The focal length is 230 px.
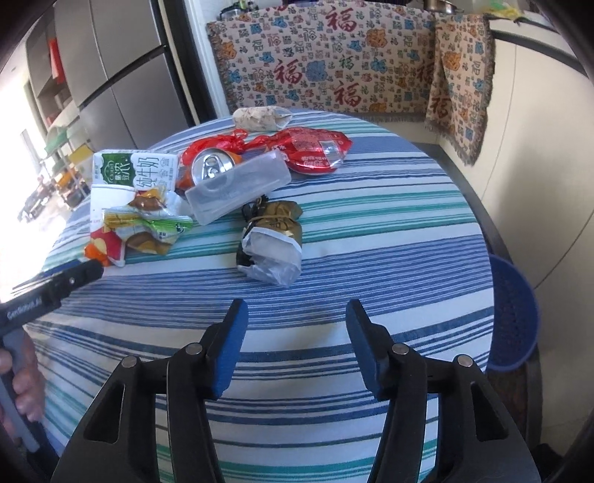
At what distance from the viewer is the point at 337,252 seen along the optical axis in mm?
171

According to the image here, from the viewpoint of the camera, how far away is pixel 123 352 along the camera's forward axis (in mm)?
130

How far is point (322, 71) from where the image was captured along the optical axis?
0.75 meters

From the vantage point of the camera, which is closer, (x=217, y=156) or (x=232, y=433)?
(x=232, y=433)

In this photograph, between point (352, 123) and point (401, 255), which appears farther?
point (352, 123)

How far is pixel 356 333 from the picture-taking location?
3.76 inches

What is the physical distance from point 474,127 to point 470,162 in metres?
0.15

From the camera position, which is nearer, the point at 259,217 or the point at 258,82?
the point at 259,217

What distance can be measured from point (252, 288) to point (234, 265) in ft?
0.09

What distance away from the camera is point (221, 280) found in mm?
166

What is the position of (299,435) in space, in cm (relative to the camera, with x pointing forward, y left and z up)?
(9.3, -0.2, -10.2)

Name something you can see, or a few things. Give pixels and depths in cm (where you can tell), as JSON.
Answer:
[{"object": "can", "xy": [213, 167], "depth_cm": 22.0}, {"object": "blue mesh basket", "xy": [514, 316]}, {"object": "carton", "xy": [137, 171], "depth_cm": 21.9}, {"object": "red wrapper", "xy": [316, 149], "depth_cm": 22.6}]

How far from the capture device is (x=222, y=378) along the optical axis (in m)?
0.07

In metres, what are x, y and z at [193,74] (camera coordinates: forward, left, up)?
(0.718, 0.438, 0.743)

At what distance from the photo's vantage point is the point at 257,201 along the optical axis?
191 mm

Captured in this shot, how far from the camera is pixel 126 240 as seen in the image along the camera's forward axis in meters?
0.16

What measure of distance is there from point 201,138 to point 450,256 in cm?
44.1

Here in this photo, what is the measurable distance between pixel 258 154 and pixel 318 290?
0.21 metres
